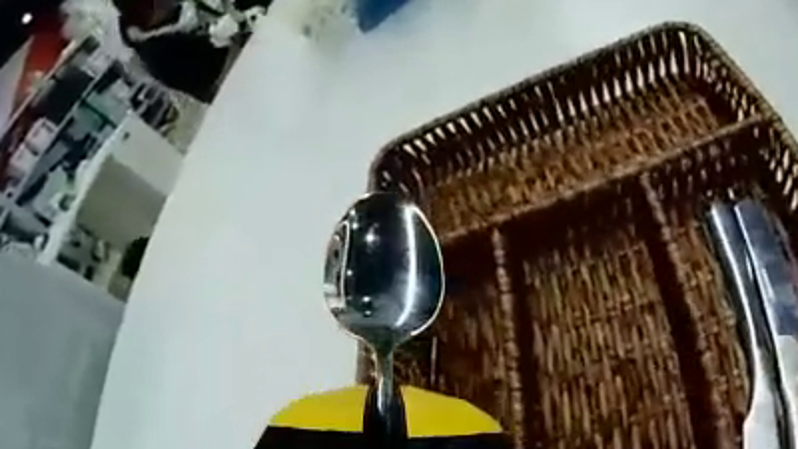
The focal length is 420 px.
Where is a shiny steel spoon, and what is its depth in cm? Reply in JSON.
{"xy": [384, 268], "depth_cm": 13.5}
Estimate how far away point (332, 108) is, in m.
0.52
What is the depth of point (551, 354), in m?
0.19
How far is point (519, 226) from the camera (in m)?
0.21
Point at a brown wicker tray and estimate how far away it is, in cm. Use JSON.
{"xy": [587, 324], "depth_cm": 19.1}
